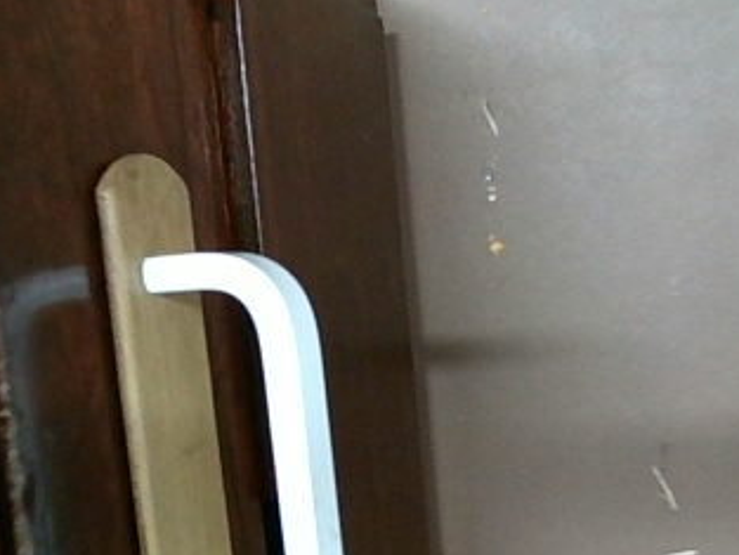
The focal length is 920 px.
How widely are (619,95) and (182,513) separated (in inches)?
7.89

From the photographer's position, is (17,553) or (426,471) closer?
(17,553)

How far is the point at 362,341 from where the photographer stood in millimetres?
285

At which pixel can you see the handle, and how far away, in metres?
[315, 546], 0.178 metres

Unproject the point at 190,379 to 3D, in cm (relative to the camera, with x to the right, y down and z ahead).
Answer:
(-3.7, 2.2, 19.6)

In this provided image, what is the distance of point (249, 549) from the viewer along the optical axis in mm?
206

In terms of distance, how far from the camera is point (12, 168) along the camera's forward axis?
16.0cm

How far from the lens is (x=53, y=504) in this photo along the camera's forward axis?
160mm

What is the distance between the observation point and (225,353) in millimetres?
209

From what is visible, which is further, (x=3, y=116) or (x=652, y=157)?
(x=652, y=157)

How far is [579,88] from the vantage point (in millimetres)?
309

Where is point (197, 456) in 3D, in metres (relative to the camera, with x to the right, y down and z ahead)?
(-0.036, 0.038, 0.195)

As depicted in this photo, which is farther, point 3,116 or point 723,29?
point 723,29

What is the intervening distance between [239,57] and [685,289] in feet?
0.538

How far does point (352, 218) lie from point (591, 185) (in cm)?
8.5

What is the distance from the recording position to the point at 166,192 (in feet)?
0.647

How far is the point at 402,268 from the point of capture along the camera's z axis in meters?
0.325

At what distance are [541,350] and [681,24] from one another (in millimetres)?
118
